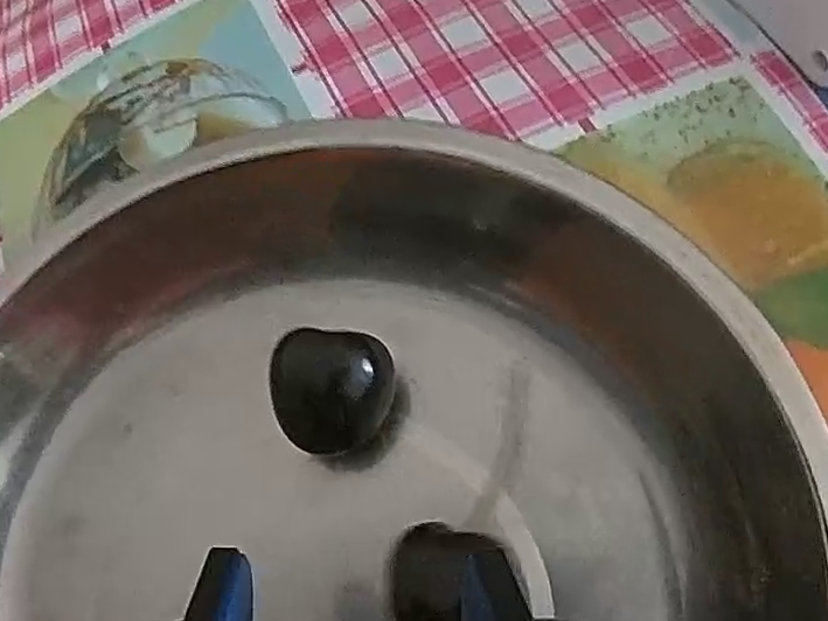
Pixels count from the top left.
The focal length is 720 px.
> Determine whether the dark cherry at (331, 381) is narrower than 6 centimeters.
yes
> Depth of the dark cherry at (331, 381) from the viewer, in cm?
about 15.6 centimeters
